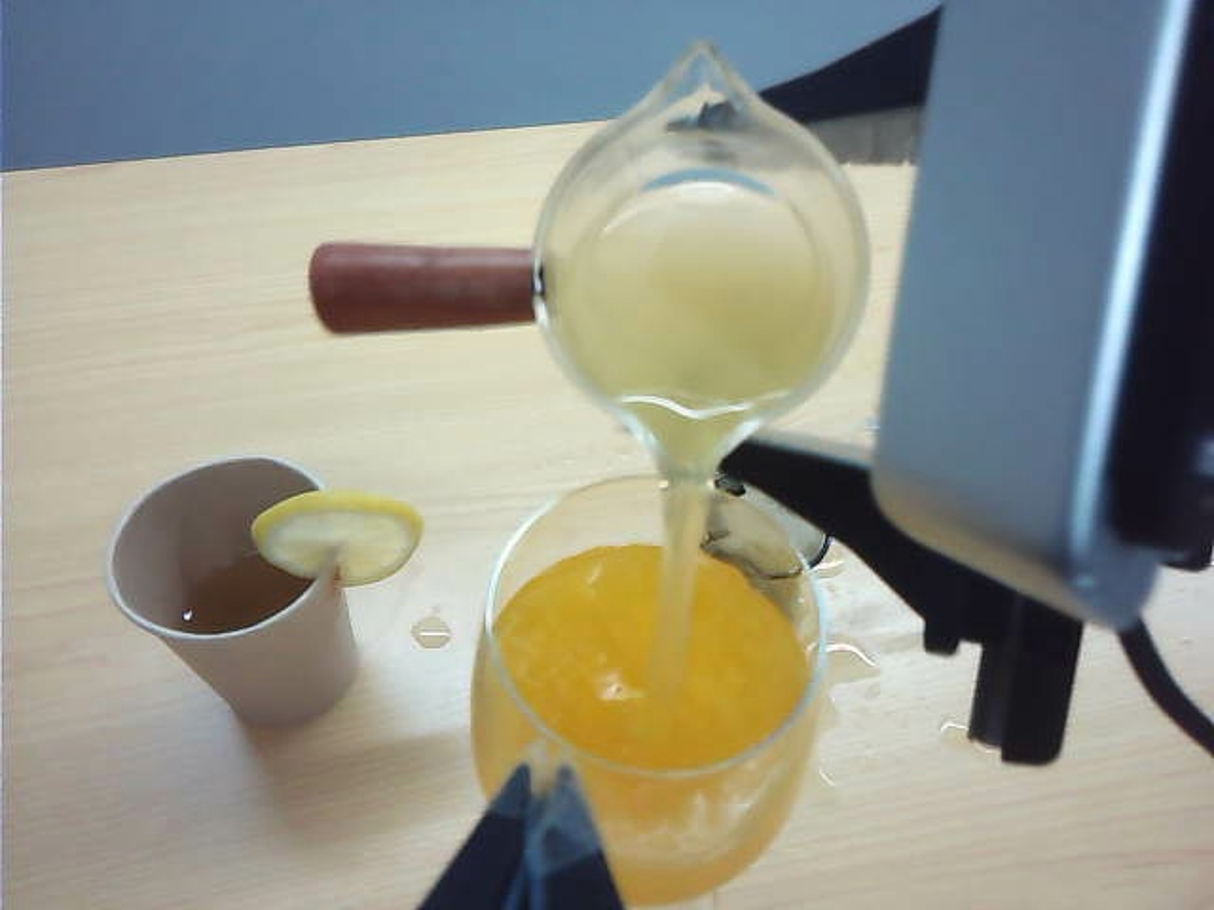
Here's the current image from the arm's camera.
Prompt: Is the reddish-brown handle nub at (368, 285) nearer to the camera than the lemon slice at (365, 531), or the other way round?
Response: The reddish-brown handle nub

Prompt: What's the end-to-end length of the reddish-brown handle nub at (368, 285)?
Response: 44 mm

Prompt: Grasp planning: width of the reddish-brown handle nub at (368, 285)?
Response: 16 mm

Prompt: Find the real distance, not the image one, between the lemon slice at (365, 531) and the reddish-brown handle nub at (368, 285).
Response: 136 mm

